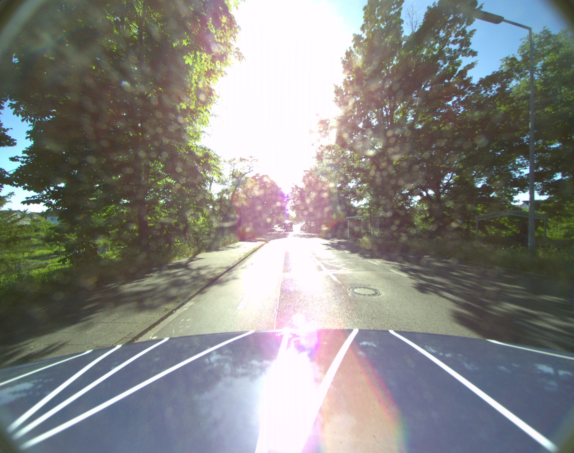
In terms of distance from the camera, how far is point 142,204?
30.1 feet

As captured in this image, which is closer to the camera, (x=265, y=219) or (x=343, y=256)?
(x=343, y=256)

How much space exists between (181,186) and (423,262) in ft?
41.1

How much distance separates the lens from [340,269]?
7.73 metres

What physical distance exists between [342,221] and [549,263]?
61.7m

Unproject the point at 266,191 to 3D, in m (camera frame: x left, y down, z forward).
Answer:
(4.64, -7.71, 42.22)

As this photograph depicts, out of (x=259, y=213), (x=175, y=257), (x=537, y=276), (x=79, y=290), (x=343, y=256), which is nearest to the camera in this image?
(x=79, y=290)

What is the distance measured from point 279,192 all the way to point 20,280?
133 feet

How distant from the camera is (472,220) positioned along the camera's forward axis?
20.2 m

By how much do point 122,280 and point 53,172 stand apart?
15.6 feet

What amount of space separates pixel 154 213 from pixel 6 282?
24.2ft

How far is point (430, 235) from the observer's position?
19986 millimetres

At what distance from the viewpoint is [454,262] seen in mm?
8399

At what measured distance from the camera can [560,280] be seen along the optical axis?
16.8 ft

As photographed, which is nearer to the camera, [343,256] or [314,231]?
[343,256]

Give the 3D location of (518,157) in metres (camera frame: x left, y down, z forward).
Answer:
(-15.71, -4.88, 13.74)

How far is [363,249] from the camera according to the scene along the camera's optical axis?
1321 centimetres

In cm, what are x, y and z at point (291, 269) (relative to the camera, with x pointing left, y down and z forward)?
(-12, 159, 785)

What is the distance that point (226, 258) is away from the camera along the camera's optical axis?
1048 cm

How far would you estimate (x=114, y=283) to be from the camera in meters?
5.81

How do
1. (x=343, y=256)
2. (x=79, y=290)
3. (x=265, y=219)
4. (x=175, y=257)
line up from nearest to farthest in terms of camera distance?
1. (x=79, y=290)
2. (x=175, y=257)
3. (x=343, y=256)
4. (x=265, y=219)

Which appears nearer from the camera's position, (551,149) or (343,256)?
(343,256)

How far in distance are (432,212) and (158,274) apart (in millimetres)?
27060
